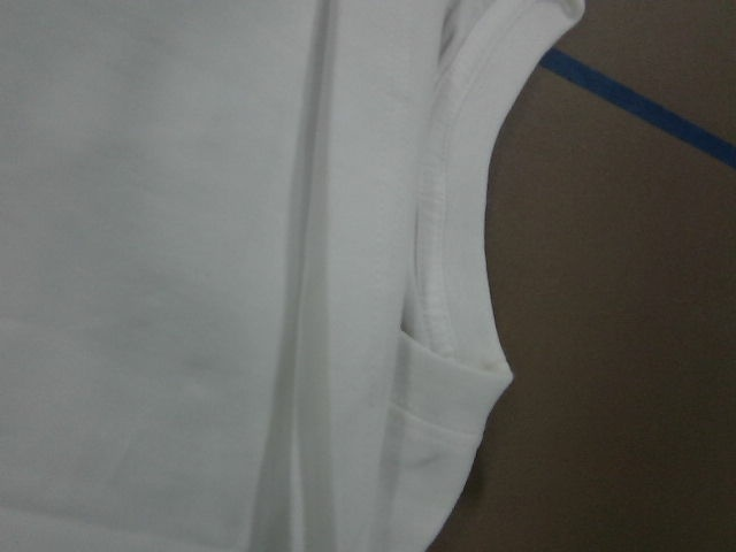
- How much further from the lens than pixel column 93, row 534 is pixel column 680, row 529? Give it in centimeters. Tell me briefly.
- Pixel column 680, row 529 is farther by 7 cm.
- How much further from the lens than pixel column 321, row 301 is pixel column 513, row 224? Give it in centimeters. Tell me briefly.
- Pixel column 513, row 224 is farther by 3 cm.
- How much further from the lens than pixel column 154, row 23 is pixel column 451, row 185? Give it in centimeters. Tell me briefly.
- Pixel column 451, row 185 is farther by 3 cm.
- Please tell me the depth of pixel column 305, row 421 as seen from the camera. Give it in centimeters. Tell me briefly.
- Roughly 16 cm.
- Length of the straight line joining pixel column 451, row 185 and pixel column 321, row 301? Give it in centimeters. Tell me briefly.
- Roughly 6 cm.
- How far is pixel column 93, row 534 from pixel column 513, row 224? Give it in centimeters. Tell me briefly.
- 16 cm
